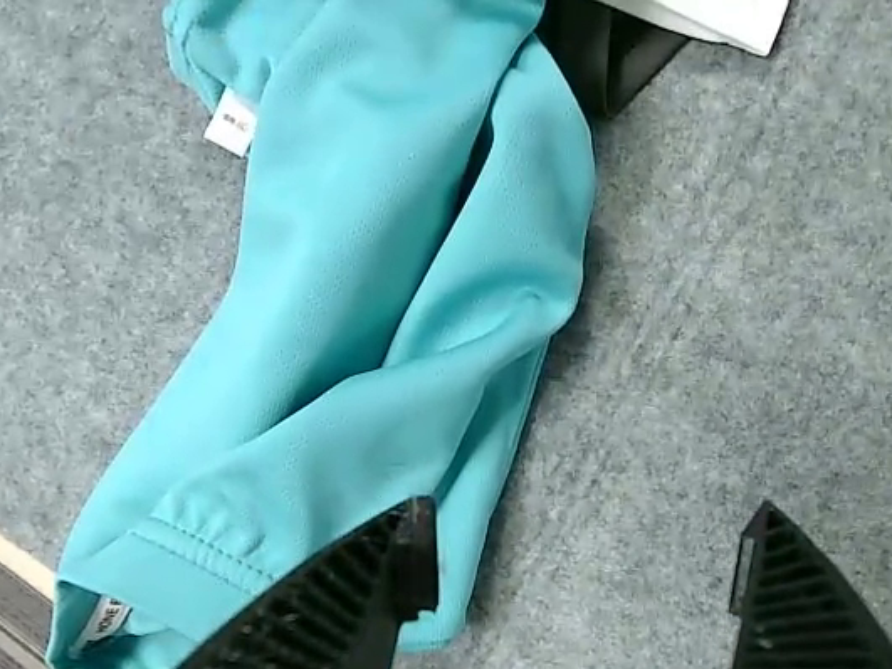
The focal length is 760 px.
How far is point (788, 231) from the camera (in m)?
0.237
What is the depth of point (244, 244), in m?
0.233
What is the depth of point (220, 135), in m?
0.231
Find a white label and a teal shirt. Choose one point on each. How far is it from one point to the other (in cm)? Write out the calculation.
White label: at (232, 126), depth ≈ 22.9 cm
Teal shirt: at (358, 377), depth ≈ 21.2 cm
Offset across the image ≈ 8.5 cm
Depth offset = 22.9 - 21.2 = 1.7 cm
Distance = sqrt(offset across the image^2 + depth offset^2) = sqrt(8.5^2 + 1.7^2) = 8.7 cm
